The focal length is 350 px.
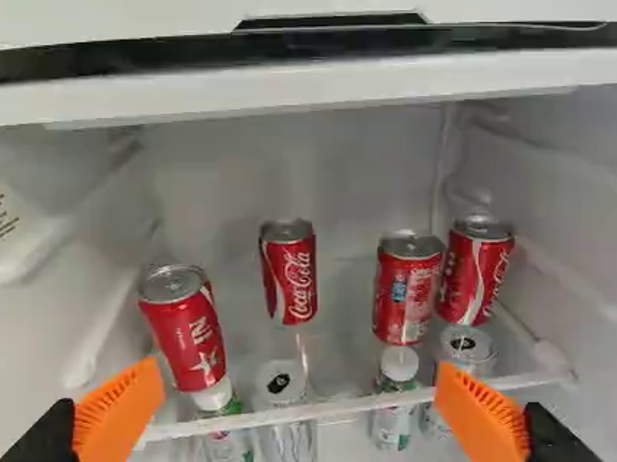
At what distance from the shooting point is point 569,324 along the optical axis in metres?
0.299

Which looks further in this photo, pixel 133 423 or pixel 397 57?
pixel 397 57

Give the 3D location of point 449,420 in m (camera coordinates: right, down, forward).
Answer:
(0.069, 0.092, 0.158)

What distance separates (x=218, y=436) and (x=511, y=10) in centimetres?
38.9

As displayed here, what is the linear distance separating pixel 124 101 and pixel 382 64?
0.118m

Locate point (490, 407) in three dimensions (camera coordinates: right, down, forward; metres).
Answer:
(0.074, 0.071, 0.132)

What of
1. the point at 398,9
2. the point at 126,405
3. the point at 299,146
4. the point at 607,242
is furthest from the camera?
the point at 299,146

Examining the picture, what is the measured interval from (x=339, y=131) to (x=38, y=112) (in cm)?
34.4

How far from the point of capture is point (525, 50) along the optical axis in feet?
0.615

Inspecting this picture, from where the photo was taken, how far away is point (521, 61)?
18.4cm

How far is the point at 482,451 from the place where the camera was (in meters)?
0.127

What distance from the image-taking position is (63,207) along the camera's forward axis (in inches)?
9.42

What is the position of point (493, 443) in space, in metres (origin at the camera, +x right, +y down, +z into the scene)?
(0.070, 0.080, 0.120)

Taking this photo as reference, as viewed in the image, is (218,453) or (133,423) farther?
(218,453)

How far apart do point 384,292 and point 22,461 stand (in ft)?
0.905

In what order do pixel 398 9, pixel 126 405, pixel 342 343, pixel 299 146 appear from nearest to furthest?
pixel 126 405 < pixel 398 9 < pixel 299 146 < pixel 342 343

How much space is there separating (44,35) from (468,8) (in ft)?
0.567

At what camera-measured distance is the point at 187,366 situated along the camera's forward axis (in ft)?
0.905

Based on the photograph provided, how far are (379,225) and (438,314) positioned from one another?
17.5 centimetres

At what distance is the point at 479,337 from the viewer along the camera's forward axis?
0.361 metres

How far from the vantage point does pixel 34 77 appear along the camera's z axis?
0.541ft

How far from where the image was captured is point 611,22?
19.7cm

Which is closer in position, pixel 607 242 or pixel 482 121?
pixel 607 242
